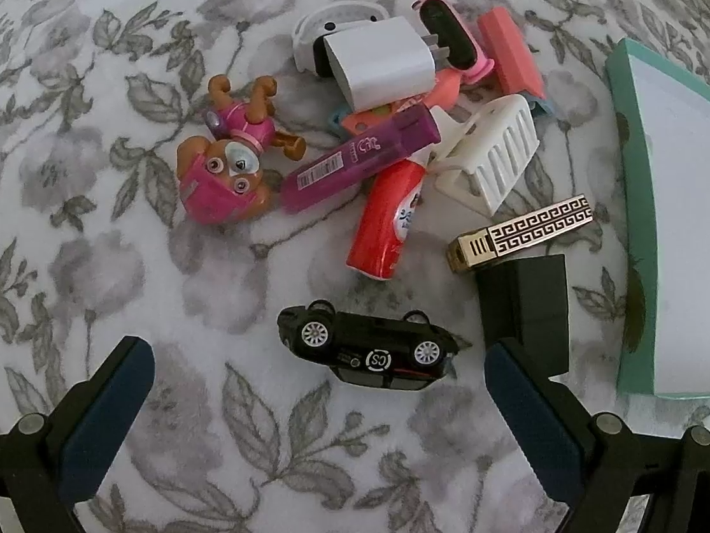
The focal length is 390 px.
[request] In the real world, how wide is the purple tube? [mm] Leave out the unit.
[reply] 18
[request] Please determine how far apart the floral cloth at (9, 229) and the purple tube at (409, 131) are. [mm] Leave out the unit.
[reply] 243
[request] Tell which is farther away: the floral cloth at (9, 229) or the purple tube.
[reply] floral cloth
